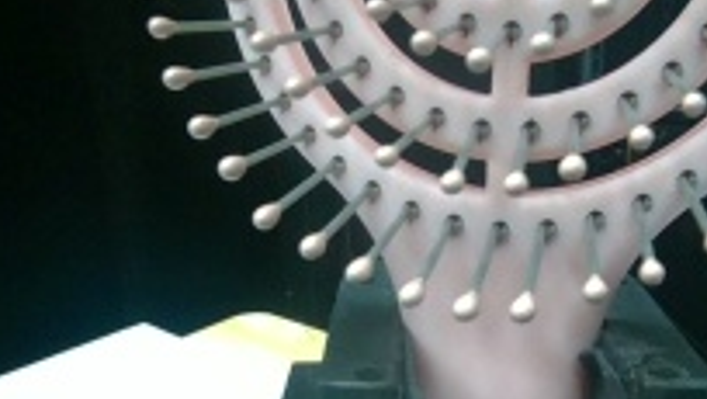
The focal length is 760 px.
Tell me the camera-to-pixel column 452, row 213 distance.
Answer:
Looking through the camera, pixel column 452, row 213 is about 0.082 m away.
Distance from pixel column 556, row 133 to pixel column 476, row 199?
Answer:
distance from pixel column 476, row 199 to pixel column 556, row 133 is roughly 0.011 m
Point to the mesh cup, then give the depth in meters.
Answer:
I can't tell, because I don't see any mesh cup.
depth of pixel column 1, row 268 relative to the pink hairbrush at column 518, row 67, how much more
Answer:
From the viewpoint, pixel column 1, row 268 is farther than the pink hairbrush at column 518, row 67 by approximately 0.962 m.
